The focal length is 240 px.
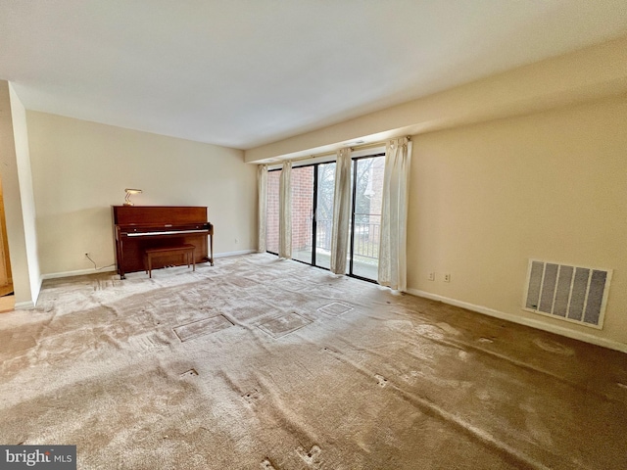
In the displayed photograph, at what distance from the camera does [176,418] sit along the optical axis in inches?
53.1

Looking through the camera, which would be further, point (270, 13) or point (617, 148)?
point (617, 148)

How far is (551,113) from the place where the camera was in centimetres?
230

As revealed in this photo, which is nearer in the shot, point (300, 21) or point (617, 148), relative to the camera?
point (300, 21)

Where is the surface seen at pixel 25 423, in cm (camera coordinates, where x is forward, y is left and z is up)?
(129, 153, -100)

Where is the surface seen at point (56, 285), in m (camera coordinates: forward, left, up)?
(3.40, 3.59, -0.70)

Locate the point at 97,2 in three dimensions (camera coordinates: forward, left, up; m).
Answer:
(1.48, 1.31, 1.41)

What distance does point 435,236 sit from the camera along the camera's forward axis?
3.14 metres

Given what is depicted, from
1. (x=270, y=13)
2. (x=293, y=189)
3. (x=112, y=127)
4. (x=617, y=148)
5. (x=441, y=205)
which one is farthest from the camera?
(x=293, y=189)

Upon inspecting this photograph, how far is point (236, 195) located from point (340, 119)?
10.4 ft

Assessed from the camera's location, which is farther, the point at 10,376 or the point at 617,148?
the point at 617,148

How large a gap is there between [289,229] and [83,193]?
3.41 m

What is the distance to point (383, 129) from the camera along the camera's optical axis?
120 inches

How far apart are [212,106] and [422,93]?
2.48 metres

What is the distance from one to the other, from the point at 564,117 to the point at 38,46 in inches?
177

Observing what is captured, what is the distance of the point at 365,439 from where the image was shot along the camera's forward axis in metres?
1.26

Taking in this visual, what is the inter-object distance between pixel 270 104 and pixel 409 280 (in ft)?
9.61

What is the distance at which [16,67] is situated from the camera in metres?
2.20

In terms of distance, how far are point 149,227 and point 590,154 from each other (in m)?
5.44

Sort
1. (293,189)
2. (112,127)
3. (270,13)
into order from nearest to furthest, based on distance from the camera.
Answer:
(270,13) → (112,127) → (293,189)

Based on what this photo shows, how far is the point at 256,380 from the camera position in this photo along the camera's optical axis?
166cm

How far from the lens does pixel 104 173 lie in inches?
157

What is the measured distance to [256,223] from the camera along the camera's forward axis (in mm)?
6035
